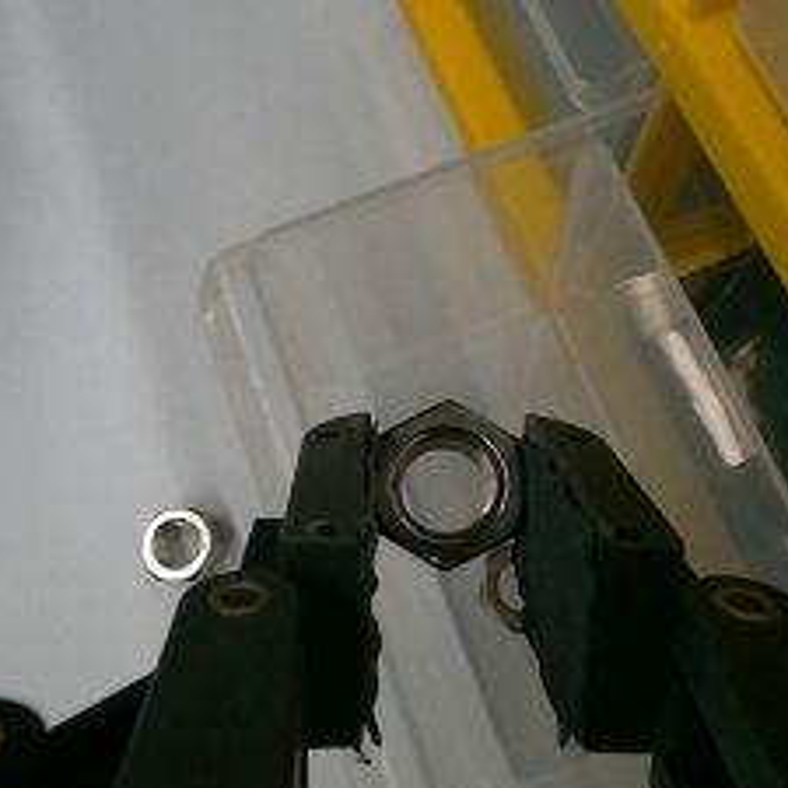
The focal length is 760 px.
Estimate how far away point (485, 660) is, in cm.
21.5
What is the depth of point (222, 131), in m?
0.27
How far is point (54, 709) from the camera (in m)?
0.22
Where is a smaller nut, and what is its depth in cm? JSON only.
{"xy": [176, 544], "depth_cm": 22.9}
